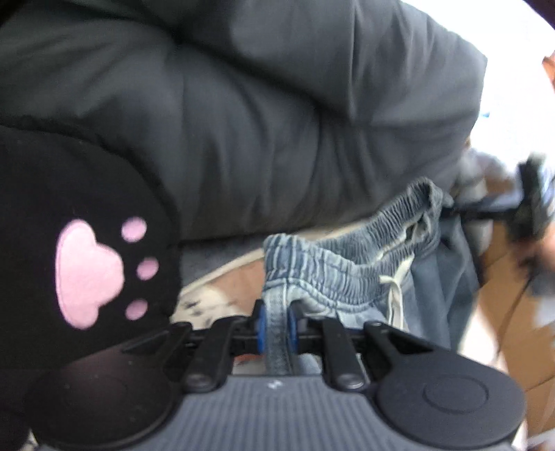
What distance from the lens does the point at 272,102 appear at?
0.698ft

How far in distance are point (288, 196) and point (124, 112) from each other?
209 millimetres

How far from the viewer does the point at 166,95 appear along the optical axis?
149 mm

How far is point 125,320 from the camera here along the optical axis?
0.118 metres

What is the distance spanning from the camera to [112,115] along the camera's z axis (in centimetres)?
12.7

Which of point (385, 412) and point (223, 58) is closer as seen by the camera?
point (385, 412)

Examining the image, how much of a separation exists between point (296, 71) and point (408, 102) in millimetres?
195

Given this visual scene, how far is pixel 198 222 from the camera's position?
25.3cm

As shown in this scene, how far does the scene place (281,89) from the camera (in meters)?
0.213

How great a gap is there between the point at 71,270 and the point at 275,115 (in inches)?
8.29

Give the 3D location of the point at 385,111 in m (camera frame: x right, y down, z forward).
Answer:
(0.140, -0.172, 0.283)

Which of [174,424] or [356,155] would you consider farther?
[356,155]

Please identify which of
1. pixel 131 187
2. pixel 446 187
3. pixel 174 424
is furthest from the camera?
pixel 446 187

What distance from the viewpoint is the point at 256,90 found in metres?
0.197

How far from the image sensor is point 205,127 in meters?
0.183

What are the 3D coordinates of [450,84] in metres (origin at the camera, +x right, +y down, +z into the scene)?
(0.289, -0.266, 0.295)

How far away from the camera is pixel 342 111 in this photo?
0.258 metres

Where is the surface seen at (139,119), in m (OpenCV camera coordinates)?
(-0.096, -0.084, 0.141)

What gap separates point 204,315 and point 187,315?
0.056ft

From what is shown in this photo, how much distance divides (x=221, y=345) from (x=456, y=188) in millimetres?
636

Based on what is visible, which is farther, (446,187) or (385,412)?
(446,187)

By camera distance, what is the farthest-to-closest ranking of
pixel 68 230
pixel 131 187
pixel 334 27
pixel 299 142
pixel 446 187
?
pixel 446 187, pixel 299 142, pixel 334 27, pixel 131 187, pixel 68 230

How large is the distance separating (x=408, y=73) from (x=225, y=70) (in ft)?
0.790
